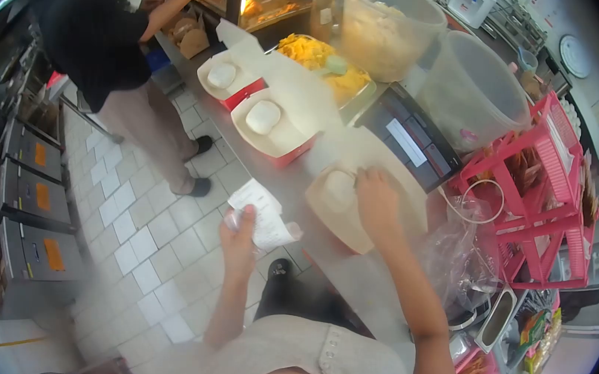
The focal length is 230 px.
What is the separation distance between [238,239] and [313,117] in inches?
11.81

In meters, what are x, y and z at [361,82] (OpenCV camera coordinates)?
(0.165, -0.275, 0.542)

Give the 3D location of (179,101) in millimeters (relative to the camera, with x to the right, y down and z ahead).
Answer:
(-842, -615, 1384)

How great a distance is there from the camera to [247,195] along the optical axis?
35.3 cm

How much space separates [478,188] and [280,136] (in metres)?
0.58

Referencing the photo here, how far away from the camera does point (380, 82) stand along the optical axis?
0.60m

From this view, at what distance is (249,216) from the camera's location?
1.164 feet

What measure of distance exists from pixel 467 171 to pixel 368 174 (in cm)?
31.0

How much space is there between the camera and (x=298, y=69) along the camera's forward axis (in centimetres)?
41.0

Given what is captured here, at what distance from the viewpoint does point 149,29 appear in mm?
397

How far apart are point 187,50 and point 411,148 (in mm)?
712

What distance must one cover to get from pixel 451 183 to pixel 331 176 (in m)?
0.35

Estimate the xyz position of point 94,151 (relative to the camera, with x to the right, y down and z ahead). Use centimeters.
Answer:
(-166.9, -30.6, 128.5)

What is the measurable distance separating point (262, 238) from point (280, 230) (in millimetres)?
31

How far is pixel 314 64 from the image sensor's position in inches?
20.59

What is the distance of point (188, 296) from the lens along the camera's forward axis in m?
1.14

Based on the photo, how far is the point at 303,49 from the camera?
0.53 m

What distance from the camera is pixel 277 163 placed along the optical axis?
525 mm
